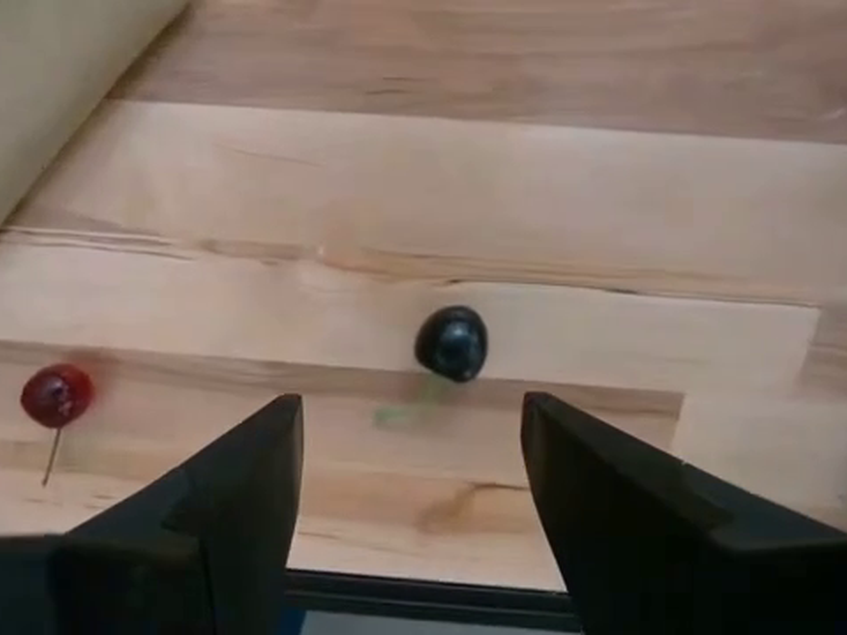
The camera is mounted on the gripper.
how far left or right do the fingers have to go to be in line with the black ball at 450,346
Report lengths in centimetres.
1.7 centimetres right.

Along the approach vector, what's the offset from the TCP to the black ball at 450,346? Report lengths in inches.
3.0 inches.

